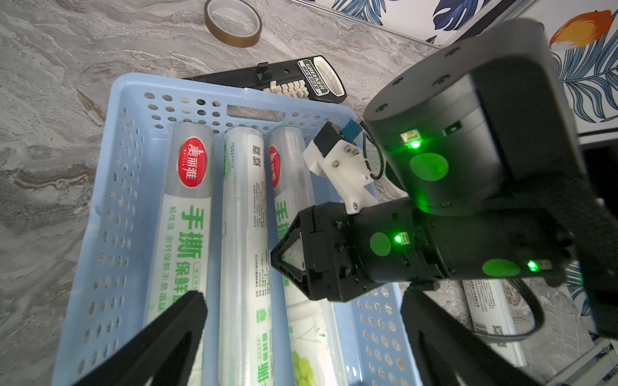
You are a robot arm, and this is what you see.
Seen from the wrist camera, the light-blue basket at (151, 101) is offset from the fingertips by 0.146 metres left.
From the wrist cam's viewpoint, getting the tool on the light-blue basket at (151, 101) means going up.
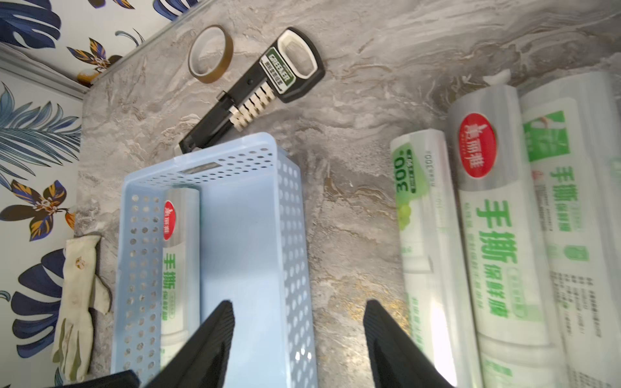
Seen from the wrist camera, the light-blue basket at (244, 175) is offset from the fingertips by 0.090 metres left.
